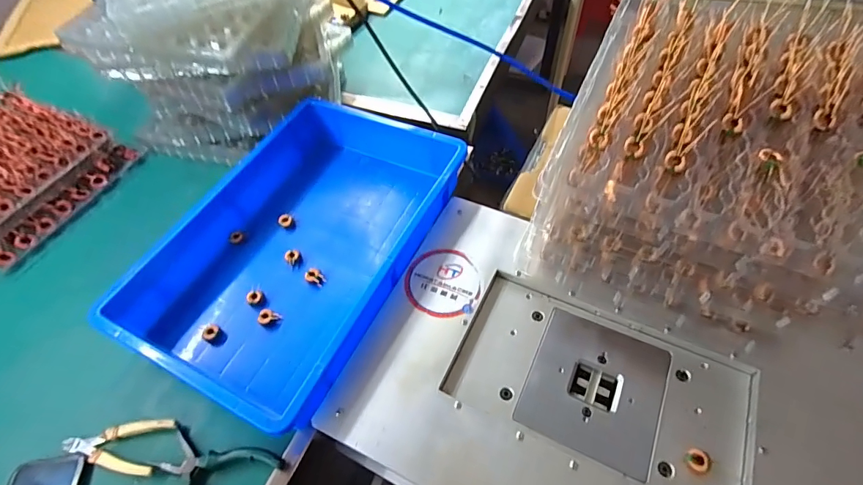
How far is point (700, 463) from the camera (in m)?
0.425
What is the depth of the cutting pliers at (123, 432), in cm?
49.0
